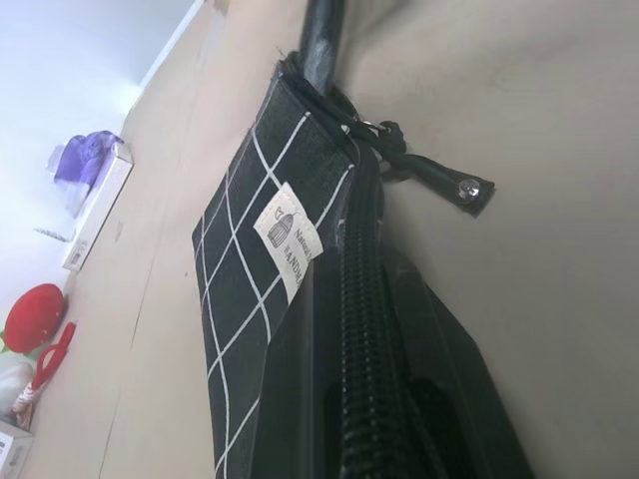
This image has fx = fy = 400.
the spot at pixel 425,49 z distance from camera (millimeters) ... 151
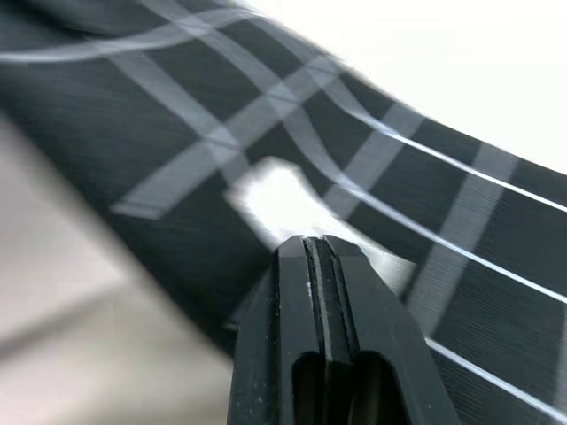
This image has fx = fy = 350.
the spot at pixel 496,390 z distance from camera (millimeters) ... 89
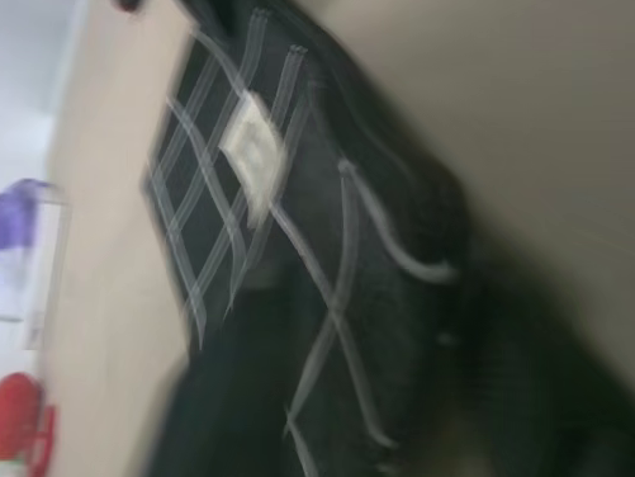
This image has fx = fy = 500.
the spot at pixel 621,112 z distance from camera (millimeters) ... 82
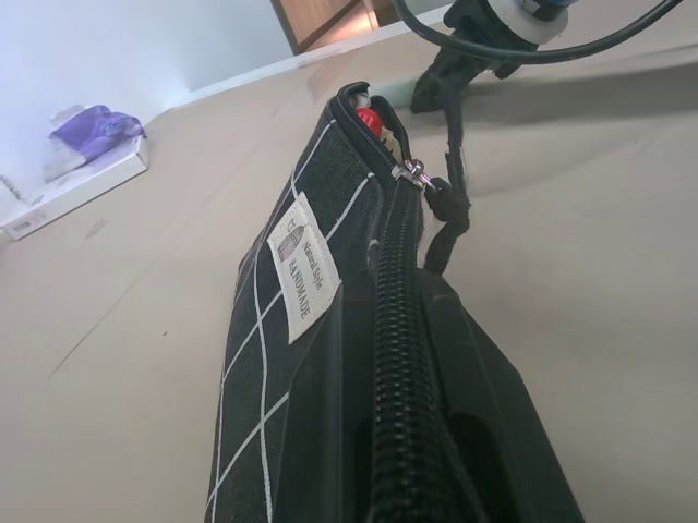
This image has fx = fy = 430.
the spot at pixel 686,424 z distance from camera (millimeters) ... 115
